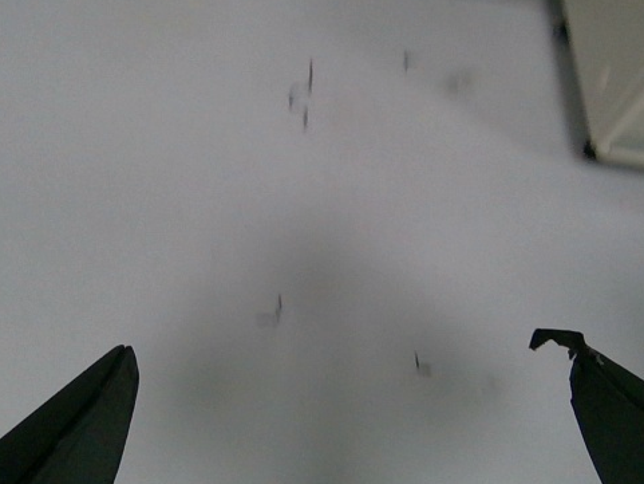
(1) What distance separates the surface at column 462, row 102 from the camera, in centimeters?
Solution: 45.5 cm or so.
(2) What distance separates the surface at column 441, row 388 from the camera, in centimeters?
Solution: 31.1 cm or so.
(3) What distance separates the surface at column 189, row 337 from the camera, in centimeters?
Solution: 31.1 cm or so.
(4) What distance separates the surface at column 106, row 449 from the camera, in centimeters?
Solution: 8.6 cm or so.
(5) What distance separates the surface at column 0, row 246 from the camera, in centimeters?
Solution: 33.8 cm or so.
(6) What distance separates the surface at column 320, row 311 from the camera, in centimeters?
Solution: 33.1 cm or so.
